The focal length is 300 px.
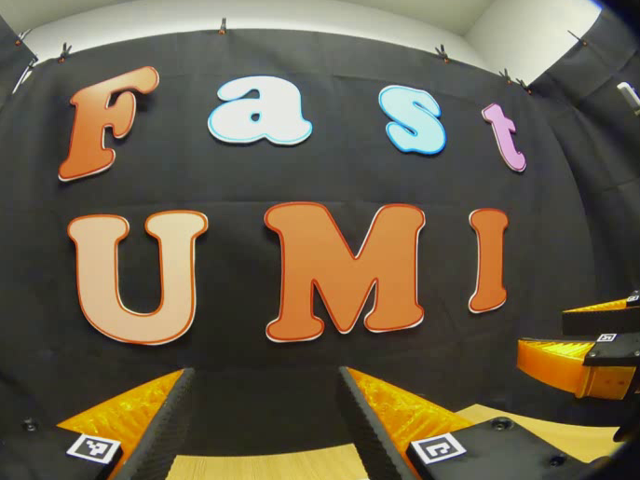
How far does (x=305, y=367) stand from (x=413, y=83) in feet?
2.462

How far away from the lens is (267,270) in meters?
0.496

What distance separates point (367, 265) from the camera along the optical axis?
1.747ft

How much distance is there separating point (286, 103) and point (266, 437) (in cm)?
76.1

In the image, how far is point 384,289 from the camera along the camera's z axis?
538 millimetres

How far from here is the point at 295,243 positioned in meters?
0.501

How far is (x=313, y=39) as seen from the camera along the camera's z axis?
22.50 inches

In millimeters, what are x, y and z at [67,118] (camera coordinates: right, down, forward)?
(-527, -309, 420)

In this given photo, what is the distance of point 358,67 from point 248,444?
3.148 feet

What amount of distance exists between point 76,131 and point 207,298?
18.70 inches

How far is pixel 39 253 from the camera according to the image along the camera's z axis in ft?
1.272

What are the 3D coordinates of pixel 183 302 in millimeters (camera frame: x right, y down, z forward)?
(-223, 119, 445)

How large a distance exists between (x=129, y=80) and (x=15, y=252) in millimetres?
487

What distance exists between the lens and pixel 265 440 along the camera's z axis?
1.545ft

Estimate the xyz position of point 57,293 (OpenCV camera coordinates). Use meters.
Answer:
(-0.488, 0.117, 0.392)

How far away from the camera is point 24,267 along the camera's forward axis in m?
0.372

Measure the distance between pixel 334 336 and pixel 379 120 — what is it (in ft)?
1.620

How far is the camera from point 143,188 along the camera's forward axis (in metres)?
0.457
